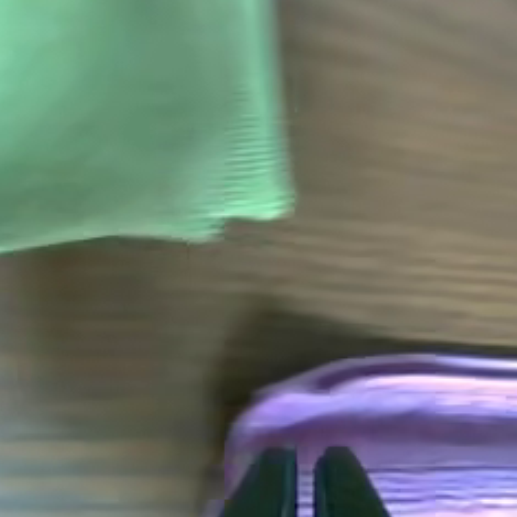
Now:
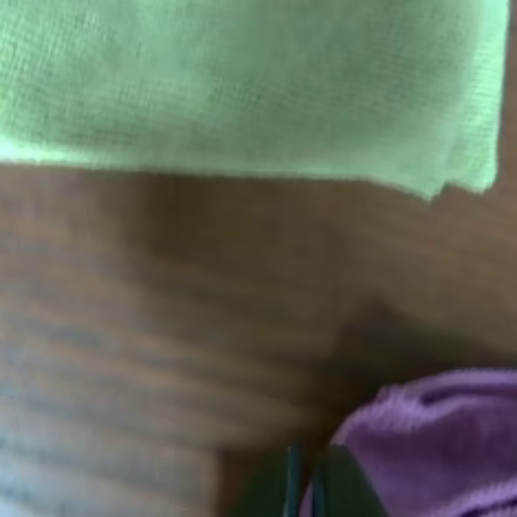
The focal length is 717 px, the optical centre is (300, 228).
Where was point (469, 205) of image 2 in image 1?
[270, 231]
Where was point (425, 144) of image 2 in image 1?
[184, 191]
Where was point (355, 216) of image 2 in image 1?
[159, 263]
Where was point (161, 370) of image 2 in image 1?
out of view
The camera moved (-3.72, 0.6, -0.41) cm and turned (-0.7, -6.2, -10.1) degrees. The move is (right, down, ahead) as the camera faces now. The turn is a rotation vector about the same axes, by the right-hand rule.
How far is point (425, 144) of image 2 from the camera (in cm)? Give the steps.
In image 1: (184, 191)
Lens distortion: small
With the camera's turn undone = (184, 191) rotated by (0.7, 6.2, 10.1) degrees = (271, 170)
Shift in x = 271 − 425 = -154 px
Pixels from centre = 271 − 300 = -29 px
Depth = (focal length × move right − pixels from centre × move ahead) / shift = (717 × (-3.72) − (-29) × (-0.41)) / (-154) = (-2667.24 − 11.89) / (-154) = -2679.13 / (-154) = 17.4 cm
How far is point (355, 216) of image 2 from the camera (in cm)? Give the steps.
In image 1: (159, 263)
Lens distortion: small
With the camera's turn undone = (159, 263) rotated by (0.7, 6.2, 10.1) degrees = (235, 236)
Shift in x = 235 − 355 = -120 px
Pixels from centre = 235 − 300 = -65 px
Depth = (focal length × move right − pixels from centre × move ahead) / shift = (717 × (-3.72) − (-65) × (-0.41)) / (-120) = (-2667.24 − 26.65) / (-120) = -2693.89 / (-120) = 22.4 cm
